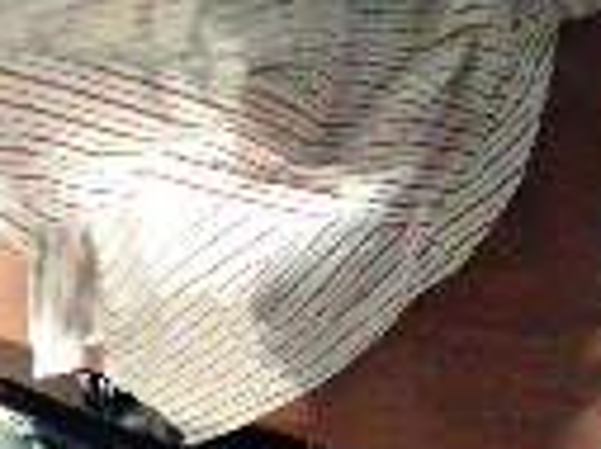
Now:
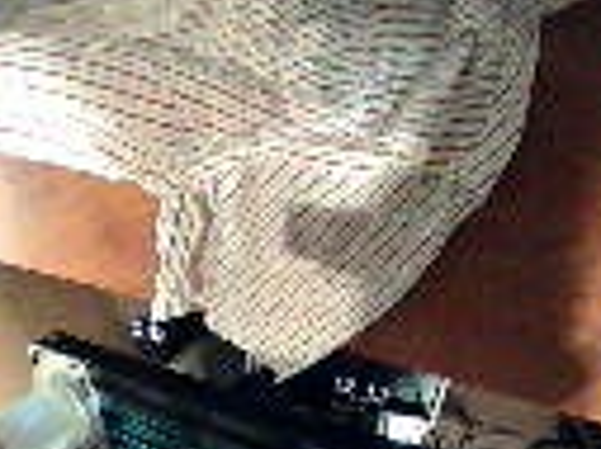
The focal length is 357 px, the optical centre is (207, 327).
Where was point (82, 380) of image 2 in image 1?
[28, 437]
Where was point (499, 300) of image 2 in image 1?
[508, 379]
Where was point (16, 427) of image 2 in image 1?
out of view
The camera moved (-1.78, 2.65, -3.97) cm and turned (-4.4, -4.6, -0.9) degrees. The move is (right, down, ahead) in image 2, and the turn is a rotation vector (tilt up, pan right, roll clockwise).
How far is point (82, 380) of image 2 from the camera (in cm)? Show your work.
Same point in image 1: (28, 437)
Lens distortion: too large to triangulate
Depth ≈ 42.9 cm
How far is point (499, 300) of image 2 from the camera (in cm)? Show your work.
Same point in image 1: (508, 379)
Lens distortion: too large to triangulate
Depth ≈ 14.0 cm
